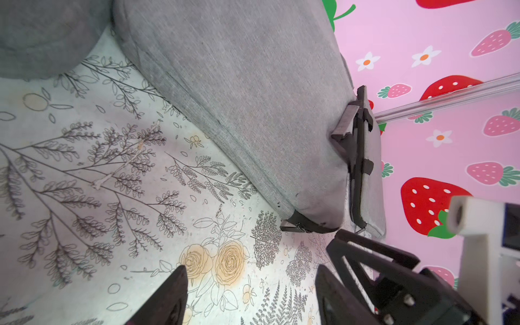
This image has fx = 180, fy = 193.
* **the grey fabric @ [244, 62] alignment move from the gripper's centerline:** Left: 9 millimeters and up: 94 millimeters.
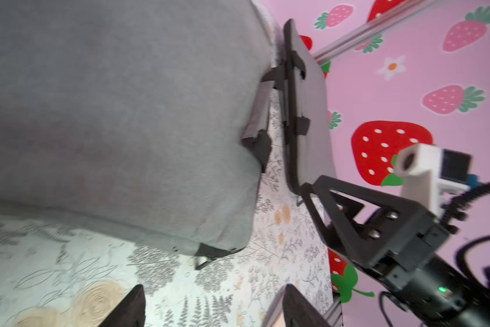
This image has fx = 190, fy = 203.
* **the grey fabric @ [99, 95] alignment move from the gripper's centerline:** Left: 89 millimeters and up: 75 millimeters.
